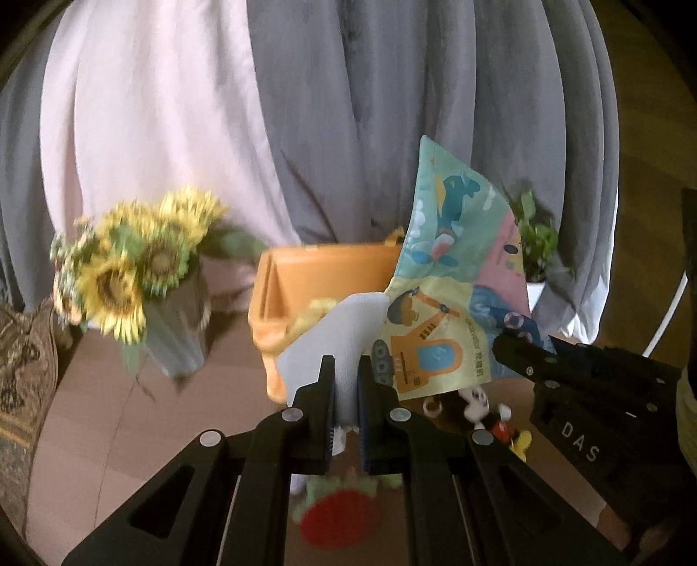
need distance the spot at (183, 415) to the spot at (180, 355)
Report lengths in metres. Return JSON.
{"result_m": 0.090}
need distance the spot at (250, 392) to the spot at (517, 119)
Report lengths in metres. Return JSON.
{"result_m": 0.608}
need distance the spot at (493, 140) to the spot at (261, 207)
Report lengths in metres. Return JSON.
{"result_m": 0.418}
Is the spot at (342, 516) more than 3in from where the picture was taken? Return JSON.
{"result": true}
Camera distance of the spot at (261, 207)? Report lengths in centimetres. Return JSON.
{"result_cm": 39.9}
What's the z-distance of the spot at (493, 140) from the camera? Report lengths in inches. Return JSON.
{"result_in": 14.2}
